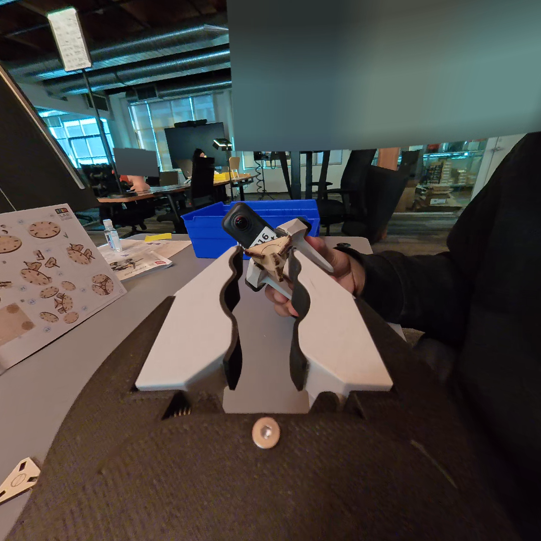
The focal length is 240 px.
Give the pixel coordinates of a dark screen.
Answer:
(196, 143)

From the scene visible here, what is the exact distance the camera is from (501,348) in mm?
202

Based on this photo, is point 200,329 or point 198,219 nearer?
point 200,329

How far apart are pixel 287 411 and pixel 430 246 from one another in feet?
9.751

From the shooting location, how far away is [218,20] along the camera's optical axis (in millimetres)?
3720

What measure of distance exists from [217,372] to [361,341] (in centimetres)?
4.6

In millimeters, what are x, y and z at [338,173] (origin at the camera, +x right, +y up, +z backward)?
(1404, 2002, -4911)

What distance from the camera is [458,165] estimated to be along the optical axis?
4.134 meters

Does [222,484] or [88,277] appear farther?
[88,277]

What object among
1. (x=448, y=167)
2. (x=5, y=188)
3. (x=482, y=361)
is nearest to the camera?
(x=482, y=361)

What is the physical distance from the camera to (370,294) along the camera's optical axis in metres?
0.296

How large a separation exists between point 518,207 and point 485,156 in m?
4.101

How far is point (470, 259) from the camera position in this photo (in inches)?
11.10

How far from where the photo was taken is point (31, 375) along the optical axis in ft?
0.847

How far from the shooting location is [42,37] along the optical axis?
13.128 ft

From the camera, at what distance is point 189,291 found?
9.6cm

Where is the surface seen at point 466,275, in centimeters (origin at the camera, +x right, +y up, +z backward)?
(24.2, -0.7, -29.3)

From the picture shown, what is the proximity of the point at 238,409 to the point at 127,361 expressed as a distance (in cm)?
17.2
